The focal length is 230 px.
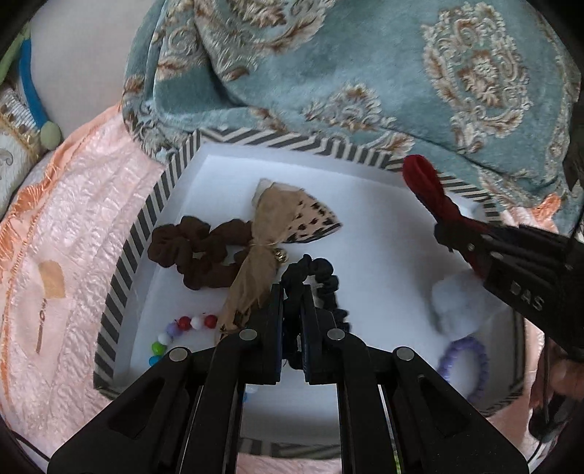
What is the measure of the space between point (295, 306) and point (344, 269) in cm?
6.6

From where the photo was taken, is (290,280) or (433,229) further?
(433,229)

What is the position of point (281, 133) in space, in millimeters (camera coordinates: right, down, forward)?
(-7, -93, 183)

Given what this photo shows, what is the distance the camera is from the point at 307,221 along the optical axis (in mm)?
170

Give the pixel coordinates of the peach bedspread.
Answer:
(73, 255)

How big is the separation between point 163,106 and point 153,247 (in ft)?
0.606

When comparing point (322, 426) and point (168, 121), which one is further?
point (168, 121)

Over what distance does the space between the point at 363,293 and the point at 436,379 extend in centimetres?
10.4

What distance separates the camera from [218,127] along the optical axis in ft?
0.596

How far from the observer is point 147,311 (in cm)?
13.0

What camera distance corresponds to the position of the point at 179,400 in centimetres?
4.8

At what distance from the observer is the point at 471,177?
9.06 inches

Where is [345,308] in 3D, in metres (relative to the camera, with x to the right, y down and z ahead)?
(0.039, 0.048, 0.147)

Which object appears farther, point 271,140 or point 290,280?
point 271,140

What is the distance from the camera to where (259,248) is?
0.135m

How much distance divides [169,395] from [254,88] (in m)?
0.281

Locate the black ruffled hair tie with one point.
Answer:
(325,281)

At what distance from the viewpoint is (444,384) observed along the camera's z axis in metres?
0.047

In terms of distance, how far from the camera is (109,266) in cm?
13.1
